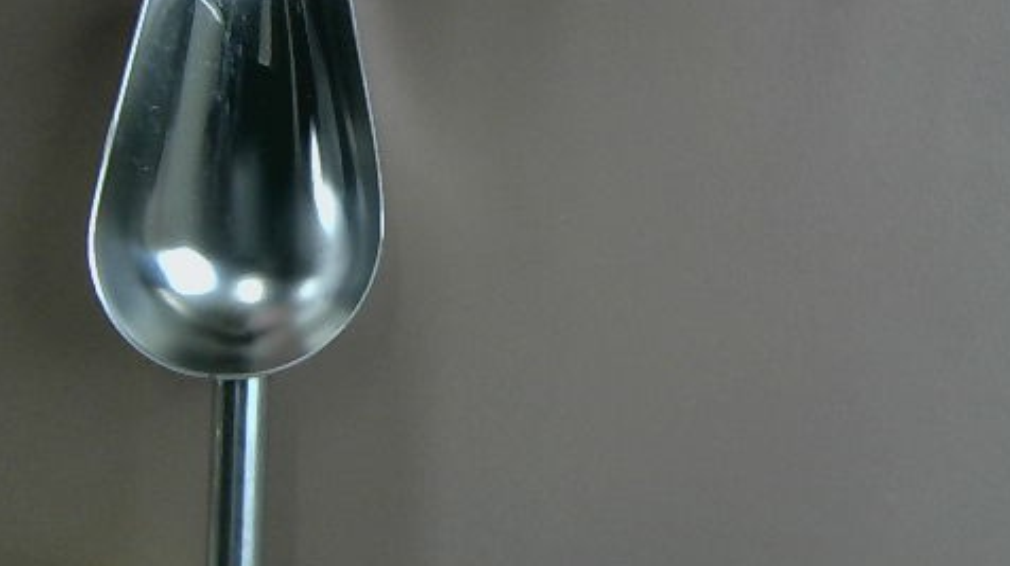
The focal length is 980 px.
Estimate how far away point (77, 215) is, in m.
0.366
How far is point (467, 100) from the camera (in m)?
0.370
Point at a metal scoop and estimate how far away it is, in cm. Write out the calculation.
Location: (236, 172)
Edges: (89, 269), (345, 327)
Size in pixels = sqrt((345 - 89)**2 + (327 - 269)**2) = 262 px
Actual size ~ 8.7 cm
Distance = focal length * actual size / size in pixels = 980 * 8.7 / 262 = 32.5 cm
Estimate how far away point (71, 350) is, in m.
0.371
